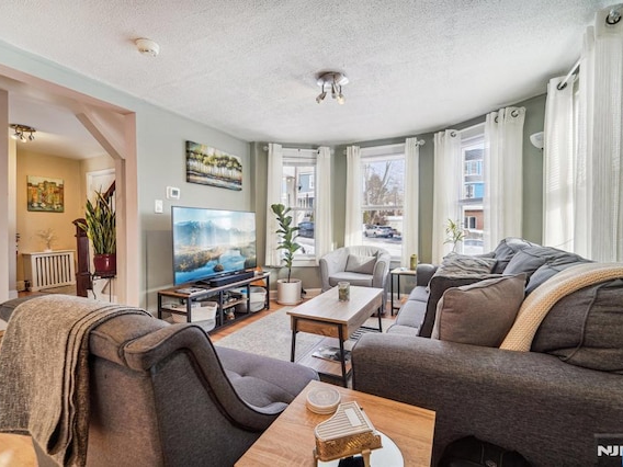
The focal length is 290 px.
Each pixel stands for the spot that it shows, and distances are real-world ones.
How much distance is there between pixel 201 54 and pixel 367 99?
161 cm

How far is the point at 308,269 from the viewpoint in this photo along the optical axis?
4.68 meters

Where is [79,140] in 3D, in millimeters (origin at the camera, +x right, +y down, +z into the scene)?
(-3494, -1395, 4381)

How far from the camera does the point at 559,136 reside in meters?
2.32

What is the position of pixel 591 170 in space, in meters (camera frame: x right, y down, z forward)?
(1.71, -0.38, 1.76)

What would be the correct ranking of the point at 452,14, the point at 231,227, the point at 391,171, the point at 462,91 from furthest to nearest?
the point at 391,171, the point at 231,227, the point at 462,91, the point at 452,14

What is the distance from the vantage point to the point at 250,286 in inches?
151

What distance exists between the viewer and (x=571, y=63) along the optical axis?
7.52 ft

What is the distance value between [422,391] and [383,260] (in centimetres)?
281

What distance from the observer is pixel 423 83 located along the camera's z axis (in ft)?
8.66

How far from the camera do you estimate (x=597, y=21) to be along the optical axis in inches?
67.0

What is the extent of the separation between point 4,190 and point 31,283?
2.80 m

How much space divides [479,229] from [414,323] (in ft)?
7.72

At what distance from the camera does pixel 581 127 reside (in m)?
1.93

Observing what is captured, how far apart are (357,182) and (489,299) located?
11.6ft

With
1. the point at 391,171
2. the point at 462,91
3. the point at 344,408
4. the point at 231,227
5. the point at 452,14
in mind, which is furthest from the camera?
the point at 391,171

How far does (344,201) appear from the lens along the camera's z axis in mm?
4697

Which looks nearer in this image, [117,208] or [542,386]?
[542,386]

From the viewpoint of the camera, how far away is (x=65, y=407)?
703 millimetres

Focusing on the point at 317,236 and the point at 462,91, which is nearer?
the point at 462,91

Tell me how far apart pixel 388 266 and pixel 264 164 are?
2466 millimetres

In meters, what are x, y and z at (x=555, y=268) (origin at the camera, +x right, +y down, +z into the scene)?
(1.19, 0.17, 1.41)

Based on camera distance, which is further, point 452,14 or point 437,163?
point 437,163
